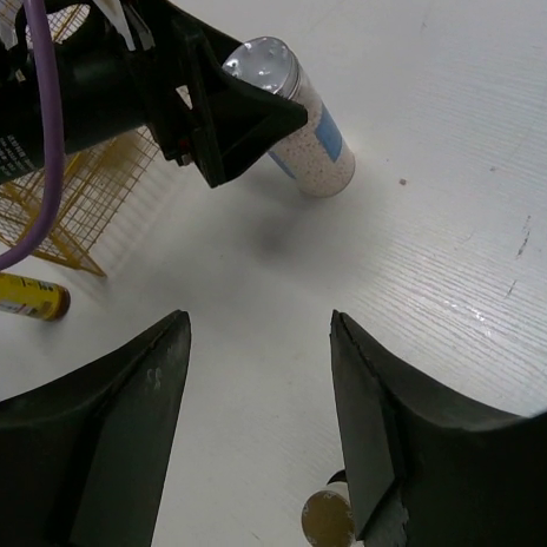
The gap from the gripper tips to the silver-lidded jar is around 0.247 metres.
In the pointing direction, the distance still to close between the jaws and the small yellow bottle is 0.193 metres.
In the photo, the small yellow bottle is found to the left of the gripper.
